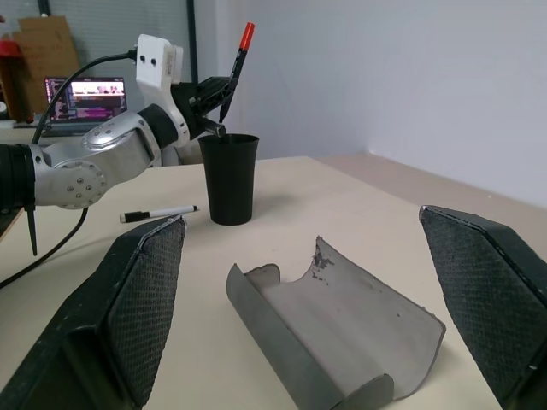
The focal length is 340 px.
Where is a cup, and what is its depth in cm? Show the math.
Position in the image: (230, 178)
Edges: (206, 179), (253, 179)
Apparent size = 253 - 206 = 47 px
Physical size: about 6.4 cm
Depth = focal length * physical size / apparent size = 340 * 6.4 / 47 = 46.3 cm
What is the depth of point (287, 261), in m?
0.382
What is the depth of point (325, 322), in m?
0.286
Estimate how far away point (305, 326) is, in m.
0.281
